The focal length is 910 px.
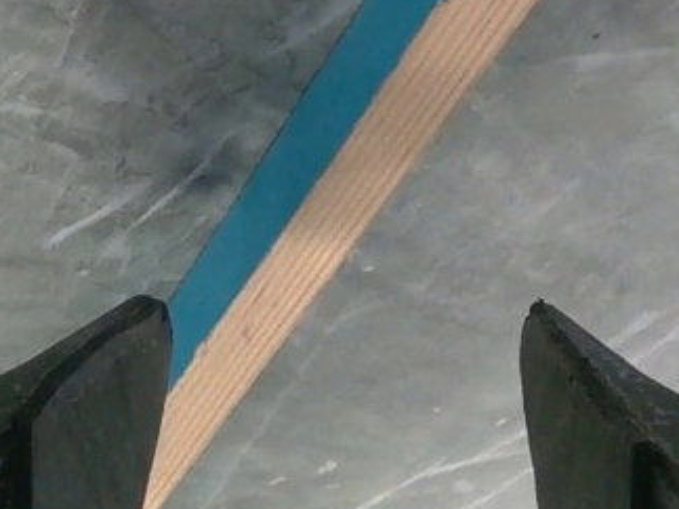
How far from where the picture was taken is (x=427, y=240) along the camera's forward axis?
0.644 ft

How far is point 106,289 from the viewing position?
0.18m

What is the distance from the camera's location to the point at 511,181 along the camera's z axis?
19.1 cm

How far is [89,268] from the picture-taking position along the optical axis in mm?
179

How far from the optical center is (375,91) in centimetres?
16.5

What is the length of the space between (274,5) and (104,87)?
0.105ft

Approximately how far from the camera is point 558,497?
12.0 centimetres

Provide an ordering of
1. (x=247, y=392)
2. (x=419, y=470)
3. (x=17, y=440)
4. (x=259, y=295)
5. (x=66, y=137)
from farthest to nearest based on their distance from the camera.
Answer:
1. (x=419, y=470)
2. (x=247, y=392)
3. (x=259, y=295)
4. (x=66, y=137)
5. (x=17, y=440)

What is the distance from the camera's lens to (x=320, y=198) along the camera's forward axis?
7.08 inches

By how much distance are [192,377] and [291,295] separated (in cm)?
3.0

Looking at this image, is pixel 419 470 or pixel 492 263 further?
pixel 419 470

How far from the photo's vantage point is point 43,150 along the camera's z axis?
0.16 meters

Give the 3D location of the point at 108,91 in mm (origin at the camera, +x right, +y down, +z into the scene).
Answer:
(-39, -28, 154)

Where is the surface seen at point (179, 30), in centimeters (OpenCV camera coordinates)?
(-2.6, -3.7, 14.9)

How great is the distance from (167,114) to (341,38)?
3.3 cm

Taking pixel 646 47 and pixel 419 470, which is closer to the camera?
pixel 646 47

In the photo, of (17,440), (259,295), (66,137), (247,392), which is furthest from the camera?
(247,392)

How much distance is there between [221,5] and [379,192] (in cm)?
5.3

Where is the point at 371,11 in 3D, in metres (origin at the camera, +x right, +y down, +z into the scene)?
(0.006, -0.042, 0.155)

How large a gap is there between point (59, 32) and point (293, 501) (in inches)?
5.97

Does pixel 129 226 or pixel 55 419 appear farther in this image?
pixel 129 226

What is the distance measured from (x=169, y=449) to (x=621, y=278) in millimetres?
117

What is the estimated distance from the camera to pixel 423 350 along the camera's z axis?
22.2 cm
